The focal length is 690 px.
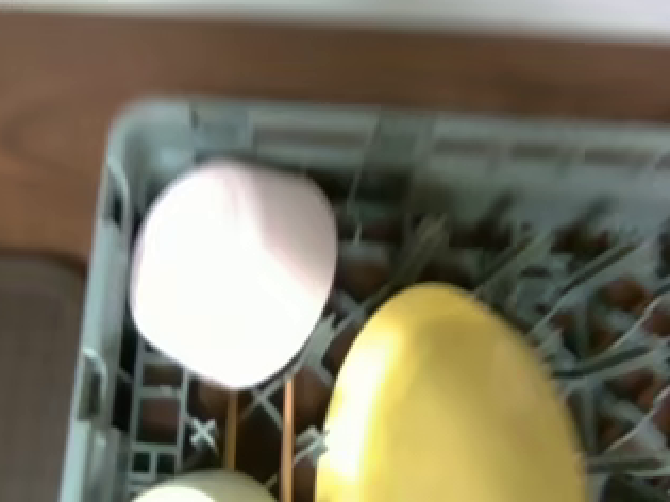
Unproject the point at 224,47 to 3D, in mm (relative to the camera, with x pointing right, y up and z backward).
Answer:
(-78, 141, -481)

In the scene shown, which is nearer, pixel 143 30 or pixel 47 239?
pixel 47 239

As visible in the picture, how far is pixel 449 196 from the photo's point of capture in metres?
0.412

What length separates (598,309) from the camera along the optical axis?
1.404ft

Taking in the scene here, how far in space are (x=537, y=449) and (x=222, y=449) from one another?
18.7 cm

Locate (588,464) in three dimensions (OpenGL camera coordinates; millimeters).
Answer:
(137, -118, -394)

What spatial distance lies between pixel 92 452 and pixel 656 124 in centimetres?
41.5

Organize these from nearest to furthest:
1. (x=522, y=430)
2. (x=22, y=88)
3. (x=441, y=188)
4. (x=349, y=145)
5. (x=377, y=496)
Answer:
(x=522, y=430)
(x=377, y=496)
(x=349, y=145)
(x=441, y=188)
(x=22, y=88)

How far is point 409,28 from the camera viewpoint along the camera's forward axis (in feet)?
1.650

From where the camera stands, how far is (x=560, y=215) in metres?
0.431

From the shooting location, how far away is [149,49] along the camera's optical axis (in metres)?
0.473

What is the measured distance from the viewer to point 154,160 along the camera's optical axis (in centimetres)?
35.6

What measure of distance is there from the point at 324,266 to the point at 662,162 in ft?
0.629

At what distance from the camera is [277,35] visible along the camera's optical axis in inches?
19.26

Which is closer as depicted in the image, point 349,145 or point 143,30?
point 349,145

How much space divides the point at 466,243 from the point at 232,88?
0.611 ft

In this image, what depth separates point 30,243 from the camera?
0.415m

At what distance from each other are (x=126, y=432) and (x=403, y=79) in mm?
297

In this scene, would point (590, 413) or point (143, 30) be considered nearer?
point (590, 413)

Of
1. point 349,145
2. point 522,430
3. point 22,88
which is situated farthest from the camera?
point 22,88

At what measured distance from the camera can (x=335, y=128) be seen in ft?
1.168

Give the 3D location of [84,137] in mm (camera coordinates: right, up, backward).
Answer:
(-167, 76, -444)
